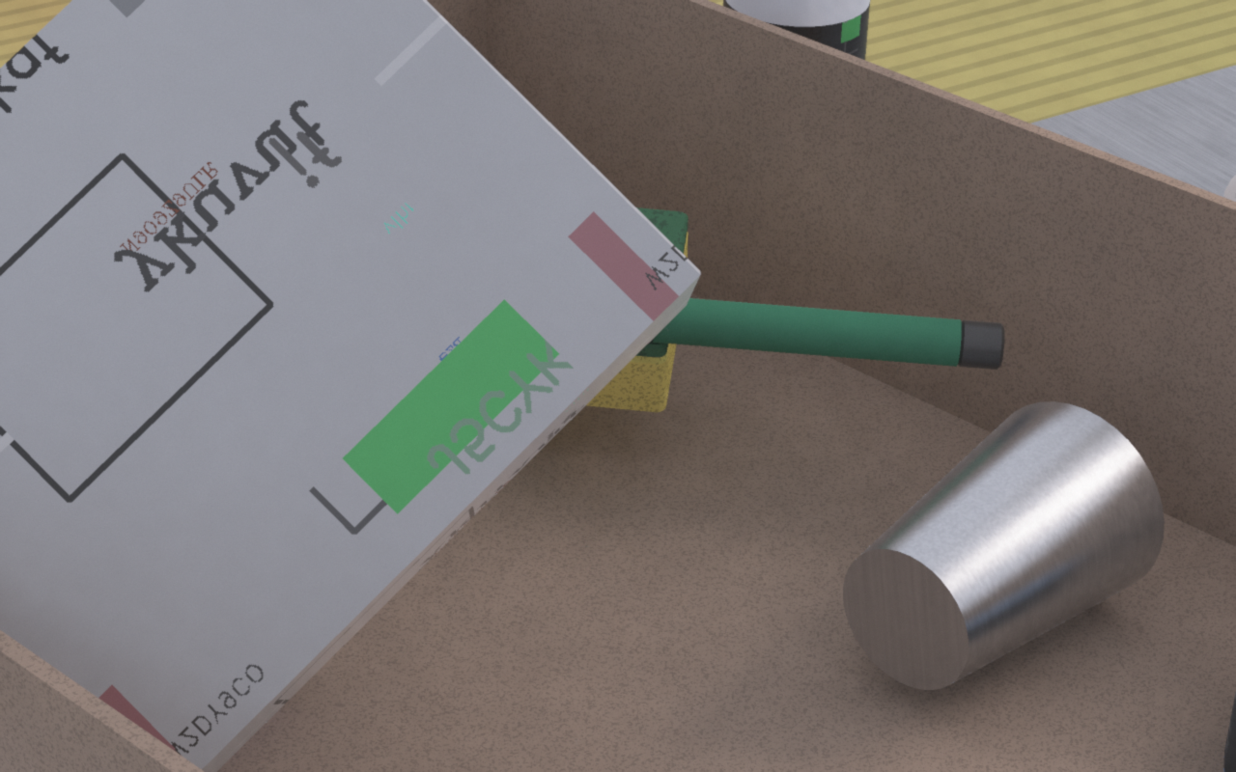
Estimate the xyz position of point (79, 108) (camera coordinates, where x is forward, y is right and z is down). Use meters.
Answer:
(0.702, -0.143, -0.074)

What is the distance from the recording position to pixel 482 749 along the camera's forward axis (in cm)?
76.7

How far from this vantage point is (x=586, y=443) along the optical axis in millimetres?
906

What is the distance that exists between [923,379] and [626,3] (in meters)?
0.175

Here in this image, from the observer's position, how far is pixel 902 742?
0.774m

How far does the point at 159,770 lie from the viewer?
581mm

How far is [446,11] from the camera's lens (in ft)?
3.265

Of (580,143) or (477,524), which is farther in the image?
(580,143)

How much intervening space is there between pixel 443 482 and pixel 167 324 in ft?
0.276

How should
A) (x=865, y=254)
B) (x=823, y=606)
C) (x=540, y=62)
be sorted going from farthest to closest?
(x=540, y=62), (x=865, y=254), (x=823, y=606)

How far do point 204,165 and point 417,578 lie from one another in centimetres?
18.7

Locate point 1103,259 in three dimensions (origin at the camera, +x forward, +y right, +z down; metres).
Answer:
(0.855, 0.157, -0.041)

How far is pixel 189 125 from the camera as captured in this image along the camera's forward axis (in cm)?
70.3

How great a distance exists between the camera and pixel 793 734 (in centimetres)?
77.6

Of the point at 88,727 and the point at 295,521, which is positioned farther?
the point at 295,521

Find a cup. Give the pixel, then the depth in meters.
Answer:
(1006,547), 0.768 meters

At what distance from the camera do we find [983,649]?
2.505ft

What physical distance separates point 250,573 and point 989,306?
31.2 cm
